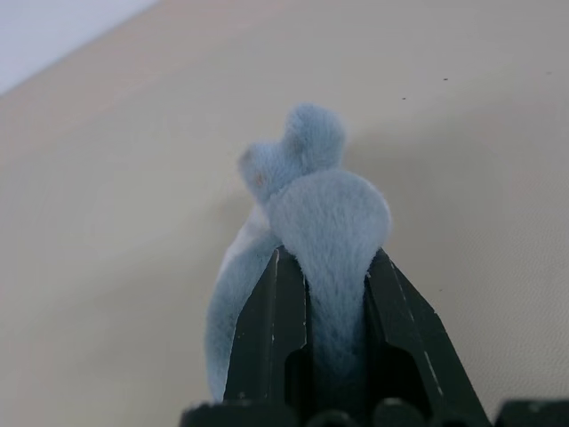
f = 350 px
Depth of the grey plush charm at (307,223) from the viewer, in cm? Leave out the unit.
7.7

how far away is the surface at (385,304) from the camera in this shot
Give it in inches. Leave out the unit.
2.6

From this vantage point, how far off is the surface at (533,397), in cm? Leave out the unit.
11.1

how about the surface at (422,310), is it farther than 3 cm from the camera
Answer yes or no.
Yes.

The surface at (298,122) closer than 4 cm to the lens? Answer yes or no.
No.

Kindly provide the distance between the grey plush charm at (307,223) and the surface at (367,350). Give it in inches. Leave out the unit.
1.1

